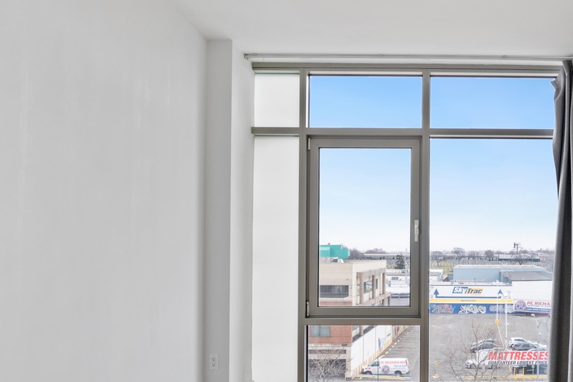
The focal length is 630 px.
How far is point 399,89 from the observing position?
4835mm

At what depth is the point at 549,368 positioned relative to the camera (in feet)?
13.8

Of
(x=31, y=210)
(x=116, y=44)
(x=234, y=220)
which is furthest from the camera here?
(x=234, y=220)

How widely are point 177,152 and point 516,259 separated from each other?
2536 millimetres

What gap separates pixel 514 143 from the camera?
4.64 meters

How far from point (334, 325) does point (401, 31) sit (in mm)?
2191

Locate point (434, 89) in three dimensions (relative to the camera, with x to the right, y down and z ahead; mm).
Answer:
(1142, -777, 4773)

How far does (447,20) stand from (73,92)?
2.18 m

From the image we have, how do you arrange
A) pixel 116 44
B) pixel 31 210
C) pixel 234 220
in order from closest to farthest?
pixel 31 210, pixel 116 44, pixel 234 220

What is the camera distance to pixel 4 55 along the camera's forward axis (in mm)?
2500

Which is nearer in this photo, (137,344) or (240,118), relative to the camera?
(137,344)

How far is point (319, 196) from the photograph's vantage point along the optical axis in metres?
4.85

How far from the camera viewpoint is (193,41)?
4.33 metres

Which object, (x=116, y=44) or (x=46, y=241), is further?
(x=116, y=44)

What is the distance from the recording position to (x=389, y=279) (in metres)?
4.72

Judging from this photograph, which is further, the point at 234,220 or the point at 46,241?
the point at 234,220

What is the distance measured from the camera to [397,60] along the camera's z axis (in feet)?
15.3

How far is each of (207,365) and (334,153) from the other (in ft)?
5.92

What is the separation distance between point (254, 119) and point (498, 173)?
75.2 inches

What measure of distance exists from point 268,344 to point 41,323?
2.42 metres

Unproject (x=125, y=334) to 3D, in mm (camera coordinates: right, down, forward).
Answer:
(-774, 720, 3270)

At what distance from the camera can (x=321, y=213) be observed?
485 cm

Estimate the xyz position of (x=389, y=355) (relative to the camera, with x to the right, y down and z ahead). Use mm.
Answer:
(790, 1261, 4686)
